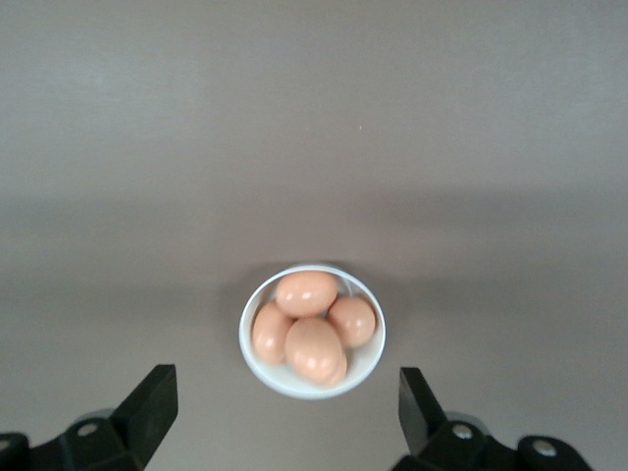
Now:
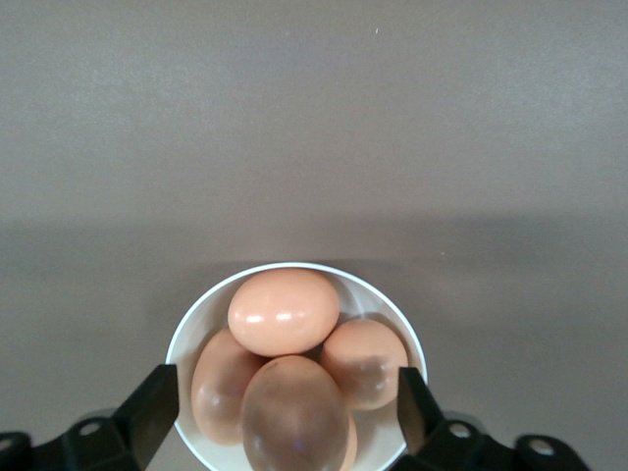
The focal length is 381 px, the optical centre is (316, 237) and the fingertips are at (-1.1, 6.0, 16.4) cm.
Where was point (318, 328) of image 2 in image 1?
[325, 302]
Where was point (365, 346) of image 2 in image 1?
[352, 312]
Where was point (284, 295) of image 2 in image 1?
[306, 284]
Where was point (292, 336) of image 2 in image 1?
[311, 306]
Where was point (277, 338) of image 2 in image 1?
[302, 308]
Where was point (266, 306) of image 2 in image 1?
[296, 291]
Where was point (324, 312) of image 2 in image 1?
[328, 292]
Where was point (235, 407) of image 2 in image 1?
[280, 344]
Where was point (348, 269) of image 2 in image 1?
[343, 267]
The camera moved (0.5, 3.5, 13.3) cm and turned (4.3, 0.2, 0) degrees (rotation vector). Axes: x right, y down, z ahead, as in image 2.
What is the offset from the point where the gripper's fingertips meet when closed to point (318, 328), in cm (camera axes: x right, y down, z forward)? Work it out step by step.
In image 1: (325, 302)
Lens distortion: small
Without the rotation = (325, 302) rotated by (-4.3, -0.2, 0) degrees = (324, 332)
Shift in x = 324 - 318 = 6 px, too small to triangulate
Depth by eye ≈ 17.0 cm
Right of the camera = (x - centre x) * depth / focal length = (318 - 316) * 17.0 / 381 = 0.1 cm
Down from the camera = (y - centre y) * depth / focal length = (328 - 237) * 17.0 / 381 = 4.1 cm
Offset = (right, down, depth) - fingertips = (0.1, 4.1, 17.0) - (-1.1, 6.0, 16.4) = (1.2, -1.9, 0.6) cm
Is that point where the fingertips would close? maybe
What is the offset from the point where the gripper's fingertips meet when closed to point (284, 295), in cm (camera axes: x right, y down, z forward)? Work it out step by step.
In image 1: (306, 284)
Lens distortion: small
Without the rotation = (306, 284) rotated by (-4.3, -0.2, 0) degrees = (305, 313)
Shift in x = 305 - 284 = 21 px
Pixels from centre = 305 - 316 = -11 px
Depth = (focal length * move right - pixels from centre * move ahead) / shift = (381 * 0.5 - (-11) * 13.3) / 21 = (190.5 - (-146.3)) / 21 = 336.8 / 21 = 16.0 cm
Right of the camera = (x - centre x) * depth / focal length = (284 - 316) * 16.0 / 381 = -1.3 cm
Down from the camera = (y - centre y) * depth / focal length = (295 - 237) * 16.0 / 381 = 2.4 cm
Offset = (right, down, depth) - fingertips = (-1.3, 2.4, 16.0) - (-1.1, 6.0, 16.4) = (-0.2, -3.6, -0.4) cm
Is that point where the fingertips would close? no
